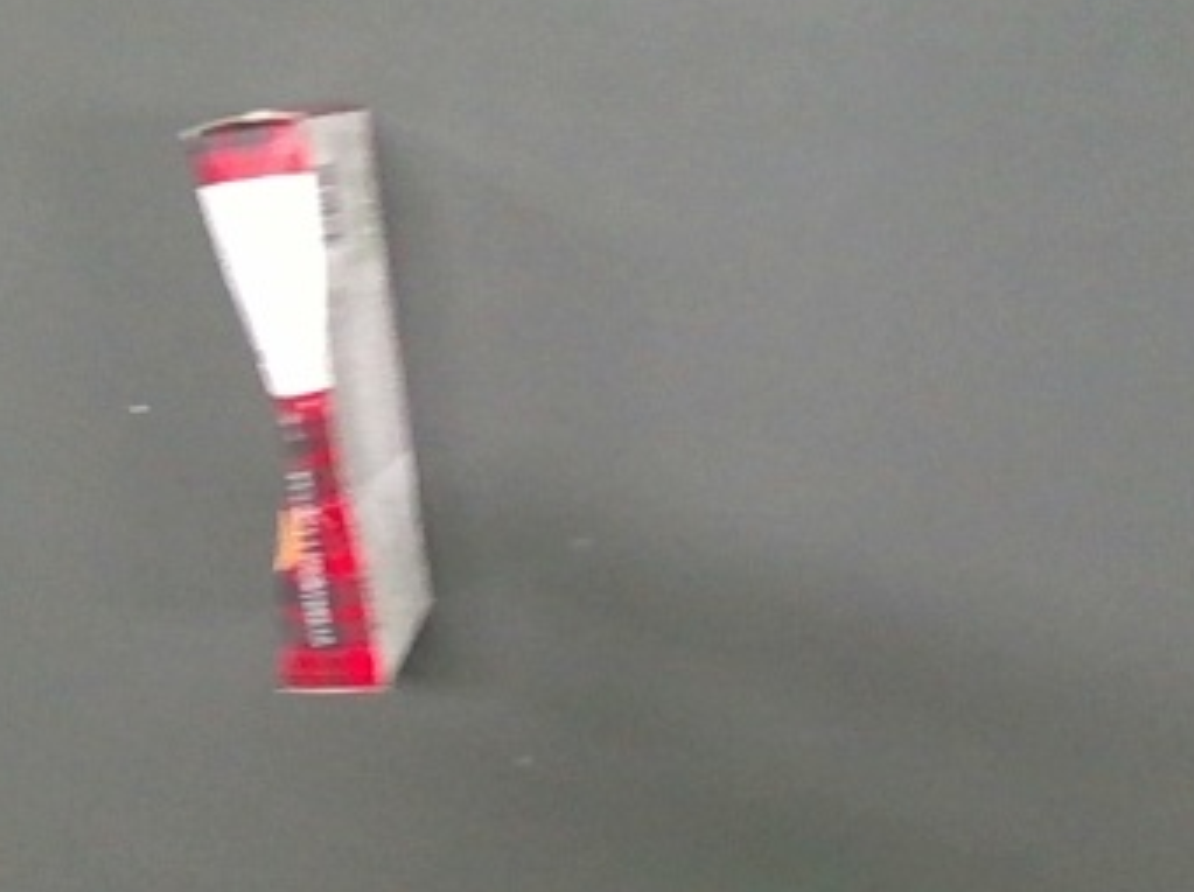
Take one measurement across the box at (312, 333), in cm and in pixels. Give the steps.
Actual size: about 20.9 cm
Opposite edges: (273, 113), (377, 688)
Apparent size = sqrt((377 - 273)^2 + (688 - 113)^2) = 584 px
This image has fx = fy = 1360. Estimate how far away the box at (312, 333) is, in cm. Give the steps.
Depth = focal length * actual size / apparent size = 1360 * 20.9 / 584 = 48.7 cm
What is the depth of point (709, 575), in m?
0.605
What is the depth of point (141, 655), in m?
0.650
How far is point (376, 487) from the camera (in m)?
0.542
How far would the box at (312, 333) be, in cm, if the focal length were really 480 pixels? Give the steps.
Depth = focal length * actual size / apparent size = 480 * 20.9 / 584 = 17.2 cm
